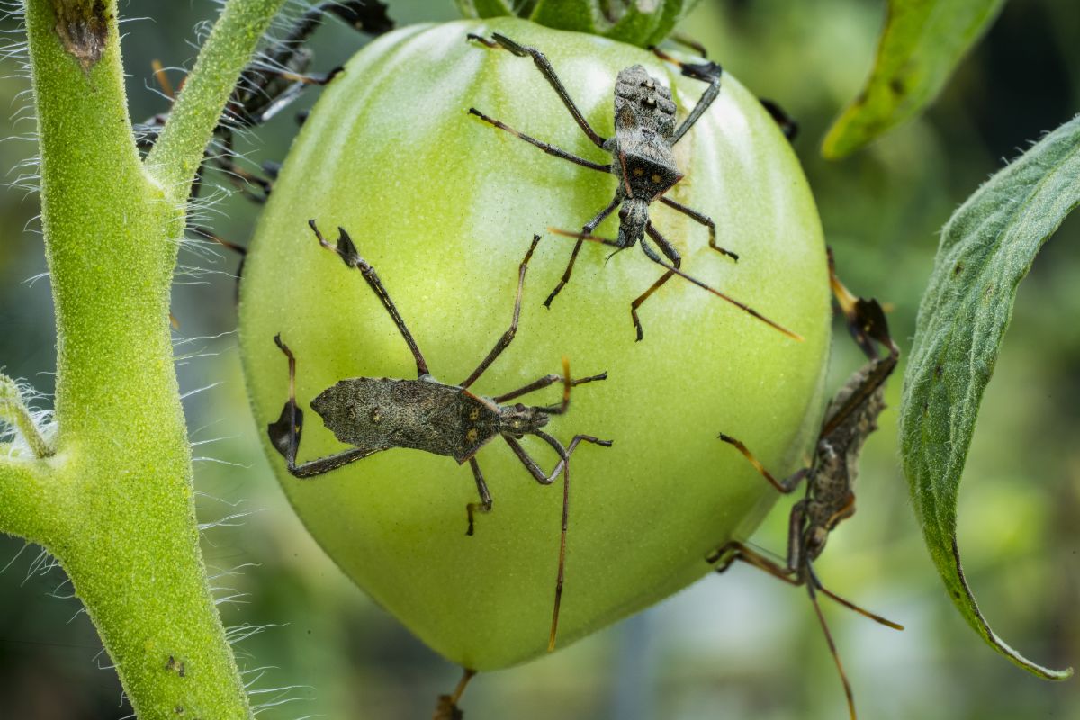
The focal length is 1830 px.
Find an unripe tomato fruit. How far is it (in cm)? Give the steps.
Position in the image: (461, 304)
Edge pixels: (428, 29), (628, 612)
Span in the image = sqrt((628 - 428)**2 + (612 - 29)**2) = 616 px
True span ~ 5.1 cm
Depth = focal length * true span / span in the image = 1830 * 5.1 / 616 = 15.2 cm
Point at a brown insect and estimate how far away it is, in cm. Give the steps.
Position in the image: (428, 411)
Edge pixels: (276, 344), (610, 444)
Span in the image = sqrt((610 - 276)**2 + (444 - 344)**2) = 349 px
True span ~ 2.8 cm
Depth = focal length * true span / span in the image = 1830 * 2.8 / 349 = 14.7 cm
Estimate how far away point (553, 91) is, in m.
0.151
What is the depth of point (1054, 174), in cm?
14.8
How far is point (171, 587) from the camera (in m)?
0.141
